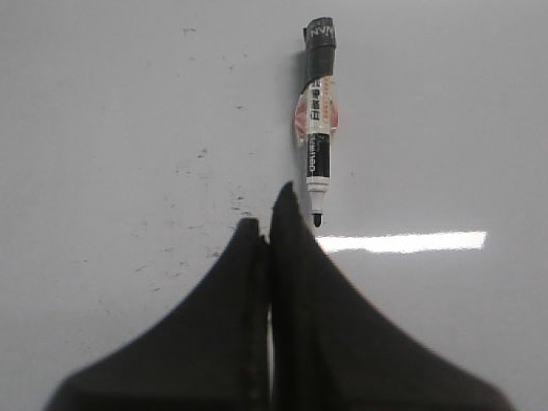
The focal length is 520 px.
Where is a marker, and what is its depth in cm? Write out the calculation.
Pixel: (320, 123)
Opposite edges: (316, 19), (319, 226)
Apparent span = sqrt((319 - 316)^2 + (226 - 19)^2) = 207 px
Actual span ≈ 13.6 cm
Depth = focal length * actual span / apparent span = 520 * 13.6 / 207 = 34.2 cm
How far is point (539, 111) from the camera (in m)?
0.354
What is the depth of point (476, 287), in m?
0.326
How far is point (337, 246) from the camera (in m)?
0.334
